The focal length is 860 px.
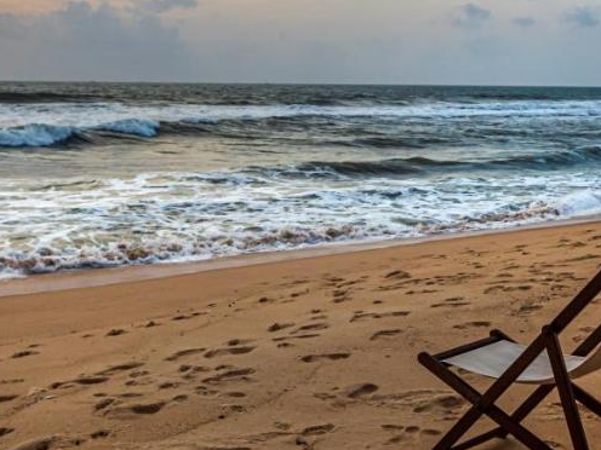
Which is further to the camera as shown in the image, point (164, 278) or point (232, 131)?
point (232, 131)

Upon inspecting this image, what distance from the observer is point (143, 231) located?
440 inches

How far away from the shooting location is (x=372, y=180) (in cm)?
1733

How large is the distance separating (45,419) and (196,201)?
9.04m

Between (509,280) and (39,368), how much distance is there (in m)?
3.99

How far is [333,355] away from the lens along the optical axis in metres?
5.61

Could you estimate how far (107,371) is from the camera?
18.4ft

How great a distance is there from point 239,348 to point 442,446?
230 centimetres

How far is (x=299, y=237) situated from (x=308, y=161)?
9.55 m

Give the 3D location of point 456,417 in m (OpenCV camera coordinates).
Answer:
(0.81, 0.99, 4.46)

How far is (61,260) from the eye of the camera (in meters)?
9.60

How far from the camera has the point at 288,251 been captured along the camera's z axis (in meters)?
10.5

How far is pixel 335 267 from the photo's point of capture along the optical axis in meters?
8.97

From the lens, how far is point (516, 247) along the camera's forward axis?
955 cm

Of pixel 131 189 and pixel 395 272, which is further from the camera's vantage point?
pixel 131 189

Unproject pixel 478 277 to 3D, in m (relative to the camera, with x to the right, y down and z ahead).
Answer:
(1.64, 0.48, 7.82)

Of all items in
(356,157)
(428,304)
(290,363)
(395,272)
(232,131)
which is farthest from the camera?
(232,131)

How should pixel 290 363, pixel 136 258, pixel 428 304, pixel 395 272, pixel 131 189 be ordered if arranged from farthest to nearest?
pixel 131 189 → pixel 136 258 → pixel 395 272 → pixel 428 304 → pixel 290 363

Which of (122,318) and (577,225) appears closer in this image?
(122,318)

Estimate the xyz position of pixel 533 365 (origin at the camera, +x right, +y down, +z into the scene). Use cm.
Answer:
(99, 59, 360)

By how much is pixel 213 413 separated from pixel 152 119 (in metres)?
30.0

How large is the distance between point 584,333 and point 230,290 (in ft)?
11.2

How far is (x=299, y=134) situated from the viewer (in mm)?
28999
